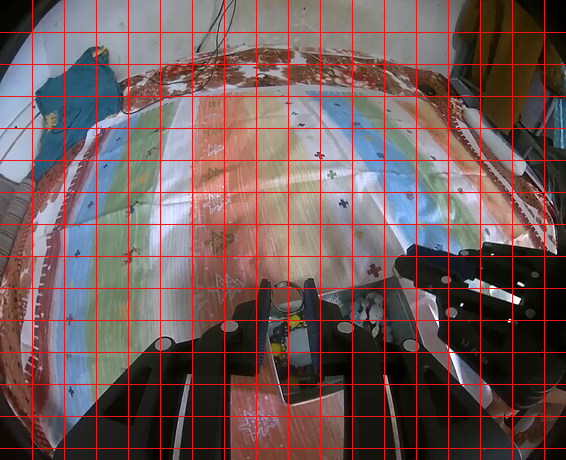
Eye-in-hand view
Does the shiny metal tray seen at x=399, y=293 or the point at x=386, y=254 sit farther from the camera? The point at x=386, y=254, it's more distant.
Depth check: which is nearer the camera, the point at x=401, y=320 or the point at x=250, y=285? The point at x=401, y=320, it seems.
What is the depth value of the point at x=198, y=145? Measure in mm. Looks like 381 mm.
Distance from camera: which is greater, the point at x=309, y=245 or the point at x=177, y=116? It would be the point at x=177, y=116.
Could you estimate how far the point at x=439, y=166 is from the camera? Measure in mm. Around 424 mm.
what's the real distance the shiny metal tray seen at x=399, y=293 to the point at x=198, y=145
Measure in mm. I get 417 mm.
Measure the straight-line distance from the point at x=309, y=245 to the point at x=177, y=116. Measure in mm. Estimated: 455 mm.
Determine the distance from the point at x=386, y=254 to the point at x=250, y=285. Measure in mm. Best guess: 188 mm.
